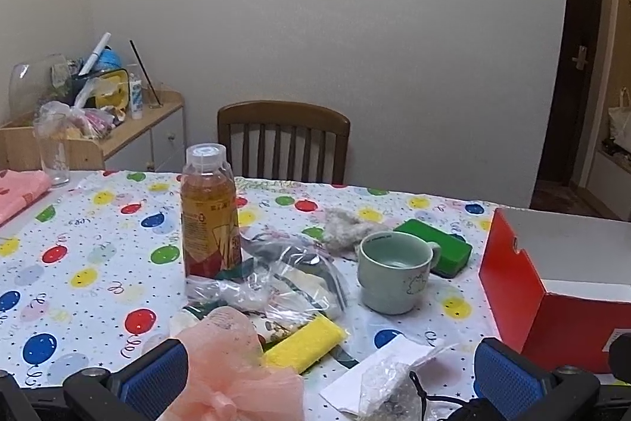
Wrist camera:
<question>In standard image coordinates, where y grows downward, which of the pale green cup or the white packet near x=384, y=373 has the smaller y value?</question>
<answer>the pale green cup</answer>
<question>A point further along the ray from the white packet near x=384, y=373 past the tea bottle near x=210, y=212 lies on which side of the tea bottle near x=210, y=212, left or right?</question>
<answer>left</answer>
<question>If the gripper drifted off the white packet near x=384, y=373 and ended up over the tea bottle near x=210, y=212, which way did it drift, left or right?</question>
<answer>left</answer>
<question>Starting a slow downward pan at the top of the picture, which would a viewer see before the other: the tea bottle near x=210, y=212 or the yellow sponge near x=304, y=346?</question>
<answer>the tea bottle</answer>
